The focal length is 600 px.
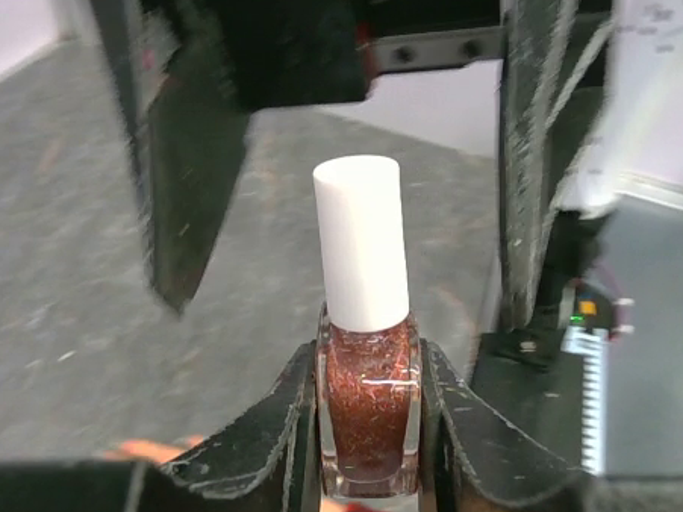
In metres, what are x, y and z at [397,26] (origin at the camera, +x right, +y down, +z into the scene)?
(0.016, -0.066, 0.173)

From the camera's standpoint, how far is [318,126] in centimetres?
84.6

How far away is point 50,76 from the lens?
866mm

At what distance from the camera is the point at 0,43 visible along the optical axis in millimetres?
872

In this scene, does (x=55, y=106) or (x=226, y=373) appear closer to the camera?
(x=226, y=373)

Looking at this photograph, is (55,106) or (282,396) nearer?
(282,396)

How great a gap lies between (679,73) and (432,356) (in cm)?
42.0

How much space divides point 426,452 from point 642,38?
419mm

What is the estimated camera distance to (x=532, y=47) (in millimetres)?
111

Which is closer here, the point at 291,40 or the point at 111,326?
the point at 291,40

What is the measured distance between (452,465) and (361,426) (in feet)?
0.10

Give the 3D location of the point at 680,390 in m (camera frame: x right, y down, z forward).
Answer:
(0.346, 0.137, 0.573)

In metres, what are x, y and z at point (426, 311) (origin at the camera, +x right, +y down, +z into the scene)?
(0.090, 0.059, 0.619)

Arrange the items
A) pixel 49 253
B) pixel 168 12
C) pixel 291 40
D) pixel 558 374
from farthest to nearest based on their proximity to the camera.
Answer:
pixel 49 253 > pixel 558 374 > pixel 291 40 > pixel 168 12

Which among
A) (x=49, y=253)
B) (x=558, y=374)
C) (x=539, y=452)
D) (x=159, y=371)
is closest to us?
(x=539, y=452)

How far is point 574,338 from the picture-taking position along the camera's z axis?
609 millimetres

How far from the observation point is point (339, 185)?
101 millimetres

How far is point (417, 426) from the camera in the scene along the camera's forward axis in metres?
0.11

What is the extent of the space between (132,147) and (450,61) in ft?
0.30

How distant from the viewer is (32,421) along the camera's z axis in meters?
0.49

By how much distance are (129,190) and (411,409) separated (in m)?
0.66

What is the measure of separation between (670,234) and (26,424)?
0.76 m

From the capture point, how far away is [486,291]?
650 mm
